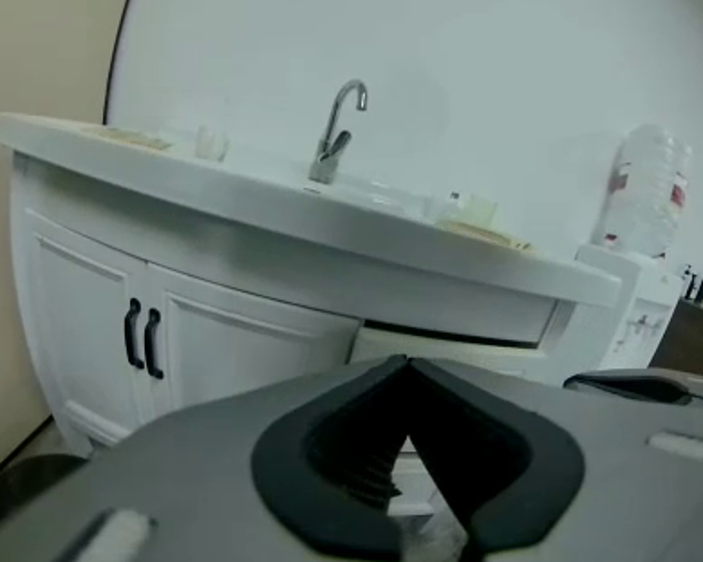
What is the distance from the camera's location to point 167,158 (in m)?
0.248

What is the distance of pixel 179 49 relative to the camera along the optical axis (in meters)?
0.578

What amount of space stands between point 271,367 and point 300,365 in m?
0.041

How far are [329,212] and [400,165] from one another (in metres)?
0.515

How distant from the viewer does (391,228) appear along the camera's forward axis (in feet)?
0.875

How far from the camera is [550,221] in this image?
2.398ft

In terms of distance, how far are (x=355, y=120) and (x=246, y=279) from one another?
0.541 m

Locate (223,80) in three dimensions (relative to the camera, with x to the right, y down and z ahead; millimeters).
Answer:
(-381, -529, 614)

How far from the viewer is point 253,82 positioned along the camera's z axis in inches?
24.24

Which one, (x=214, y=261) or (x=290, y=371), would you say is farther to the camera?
(x=290, y=371)

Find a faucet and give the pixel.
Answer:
[337,132]

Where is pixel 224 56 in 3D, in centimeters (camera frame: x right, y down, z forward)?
(-38.4, -59.5, 58.9)

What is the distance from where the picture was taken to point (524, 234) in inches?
29.48

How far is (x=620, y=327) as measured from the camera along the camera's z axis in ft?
1.947

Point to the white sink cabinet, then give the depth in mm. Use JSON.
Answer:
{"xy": [226, 353], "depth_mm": 379}

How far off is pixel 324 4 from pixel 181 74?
1.495 feet

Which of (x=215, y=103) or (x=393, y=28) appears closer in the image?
(x=393, y=28)

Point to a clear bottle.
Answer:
(644,194)

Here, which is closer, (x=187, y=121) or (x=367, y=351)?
(x=367, y=351)

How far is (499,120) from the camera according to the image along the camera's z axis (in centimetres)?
62.6
